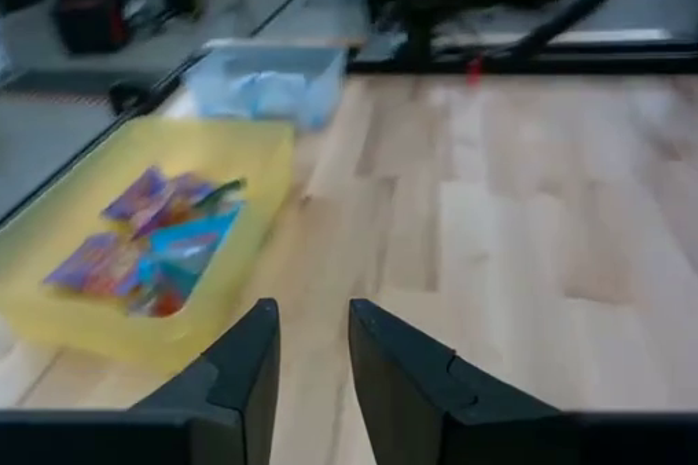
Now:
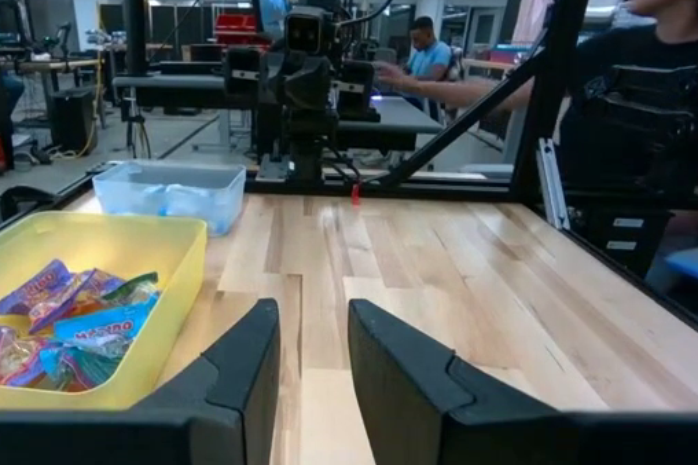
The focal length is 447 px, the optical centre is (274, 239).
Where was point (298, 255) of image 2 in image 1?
[396, 153]
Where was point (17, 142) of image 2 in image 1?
[133, 11]
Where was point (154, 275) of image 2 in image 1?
[241, 182]
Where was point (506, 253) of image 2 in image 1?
[660, 150]
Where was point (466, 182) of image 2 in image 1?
[631, 46]
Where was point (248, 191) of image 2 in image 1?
[349, 73]
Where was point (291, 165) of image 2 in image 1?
[403, 37]
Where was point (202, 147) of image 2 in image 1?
[315, 0]
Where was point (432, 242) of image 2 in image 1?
[561, 136]
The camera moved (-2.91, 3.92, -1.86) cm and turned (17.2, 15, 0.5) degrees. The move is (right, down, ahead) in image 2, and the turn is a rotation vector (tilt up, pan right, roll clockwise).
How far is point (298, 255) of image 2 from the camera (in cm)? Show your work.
In image 1: (396, 153)
Lens distortion: small
With the camera's turn undone = (396, 153) rotated by (-17.2, -15, -0.5) degrees = (274, 289)
Shift in y = 289 − 255 = 34 px
Pixels from centre = 289 − 239 = 50 px
Depth = (focal length × move down − pixels from centre × move ahead) / shift = (447 × 3.92 − 50 × (-1.86)) / 34 = (1752.24 − (-93)) / 34 = 1845.24 / 34 = 54.3 cm
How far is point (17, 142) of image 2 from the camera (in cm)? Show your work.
In image 1: (133, 11)
Lens distortion: small
With the camera's turn undone = (133, 11) rotated by (-17.2, -15, -0.5) degrees = (11, 147)
Shift in x = 11 − 17 = -6 px, too small to triangulate
Depth by eye ≈ 411.8 cm
